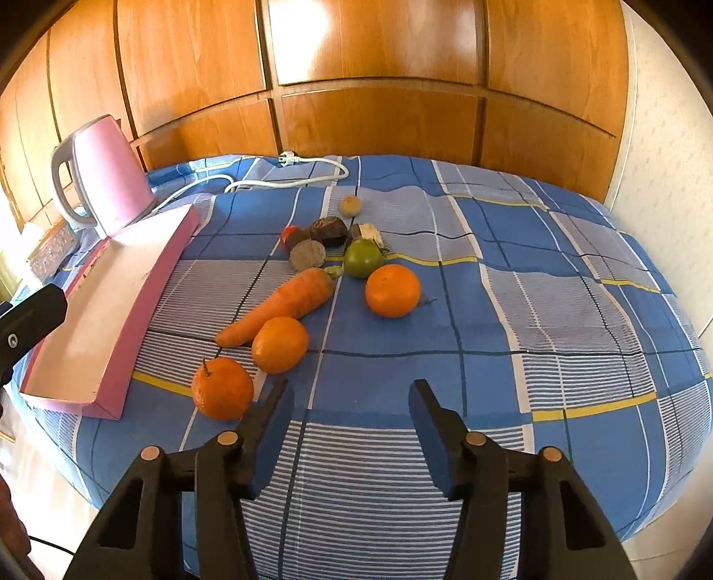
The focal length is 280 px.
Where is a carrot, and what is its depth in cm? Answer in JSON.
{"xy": [281, 306], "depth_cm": 19.1}
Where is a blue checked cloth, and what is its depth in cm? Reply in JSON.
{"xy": [535, 312], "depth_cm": 19.6}
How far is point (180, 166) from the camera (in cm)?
45.8
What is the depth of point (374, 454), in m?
0.135
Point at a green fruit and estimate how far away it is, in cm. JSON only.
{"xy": [363, 258], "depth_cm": 22.3}
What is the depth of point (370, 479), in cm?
12.6
